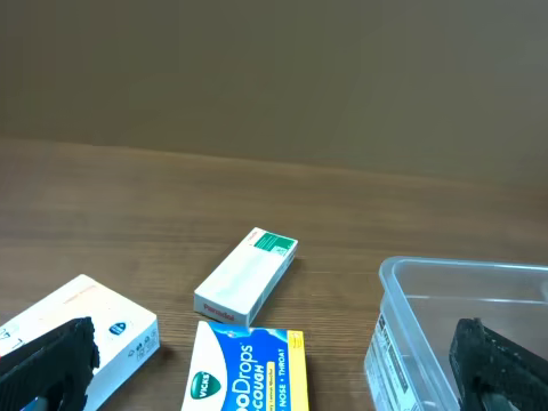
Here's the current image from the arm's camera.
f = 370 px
Pixel <453, 313> is it farther from camera than pixel <114, 186>? Reply YES or NO.

NO

If you stretched a string from pixel <453, 313> straight to pixel <110, 369>, how long would it be (centimetres)? Leave out the unit.

24.2

Which of these is closer to the viewer: pixel <327, 135> or pixel <110, 369>?

pixel <110, 369>

Find the depth of pixel <272, 361>. [centimetres] Leave out the unit.

25.0

Pixel <91, 369> — depth (centimetres)? Leave out the unit.

9.5

camera to pixel <151, 320> distance pls
[centimetres] Leave out the unit.

25.8

How far is it from pixel <151, 320> over to pixel <327, 135> (centimetres)? Leave out the unit.

43.1

